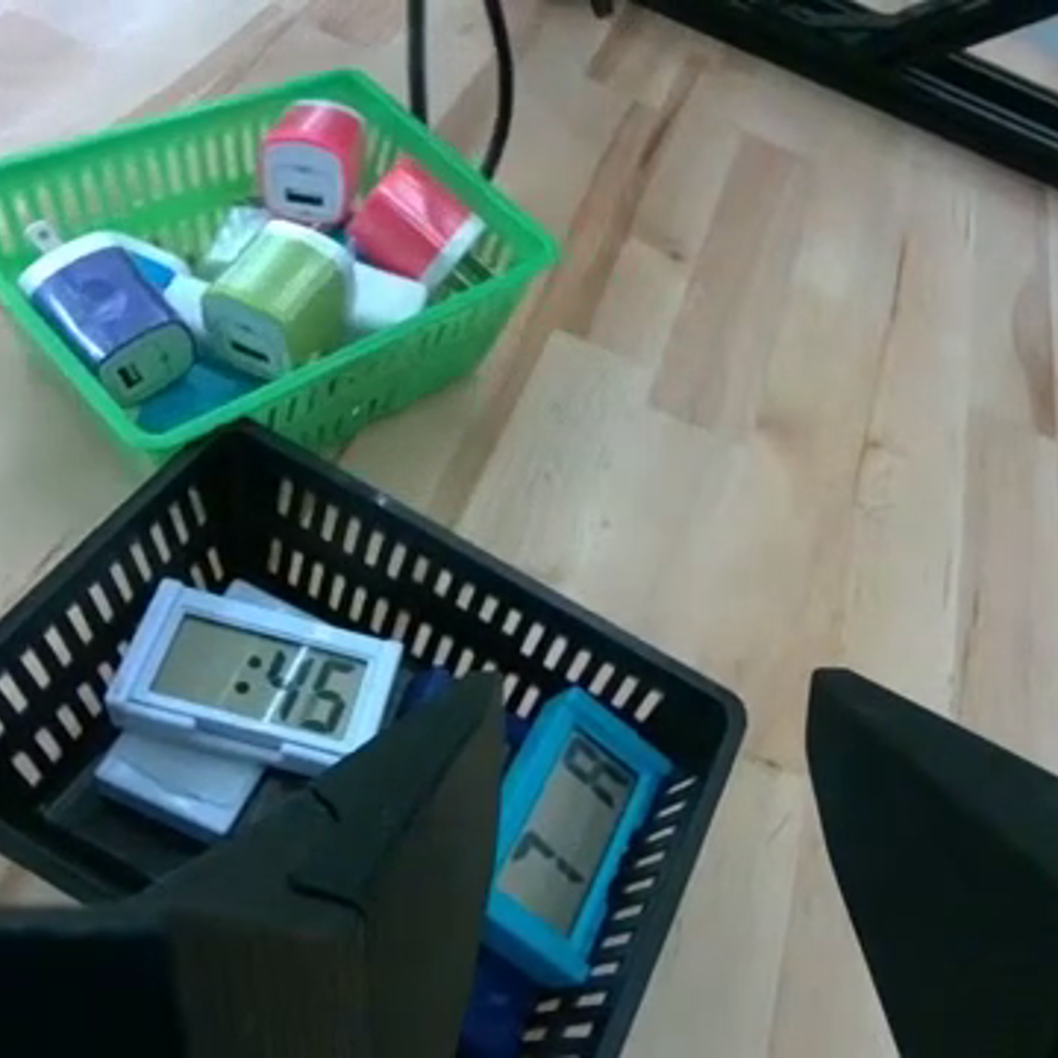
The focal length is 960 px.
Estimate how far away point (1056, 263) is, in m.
0.511
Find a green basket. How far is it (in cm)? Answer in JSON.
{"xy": [151, 177], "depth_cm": 30.9}
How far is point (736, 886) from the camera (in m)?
0.268
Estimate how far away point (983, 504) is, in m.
0.386
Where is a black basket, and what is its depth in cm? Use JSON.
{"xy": [251, 512], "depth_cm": 25.8}
